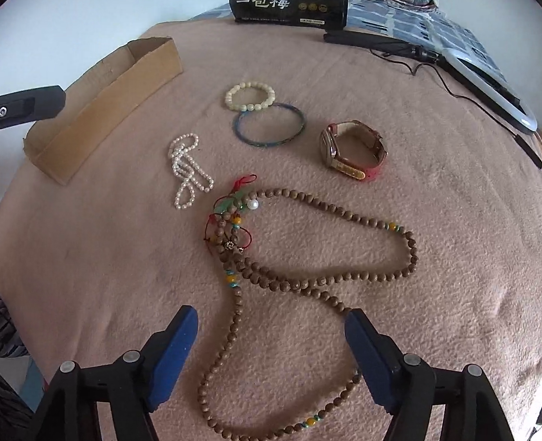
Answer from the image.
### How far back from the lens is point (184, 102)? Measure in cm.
26.7 centimeters.

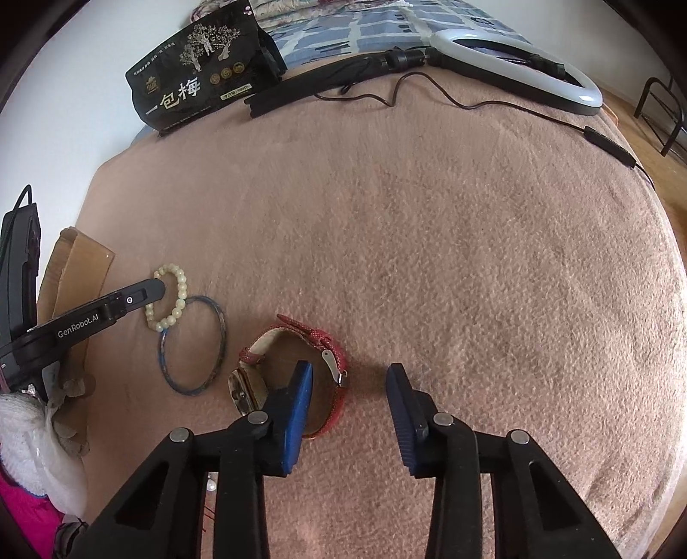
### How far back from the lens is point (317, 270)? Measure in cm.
15.3 centimeters.

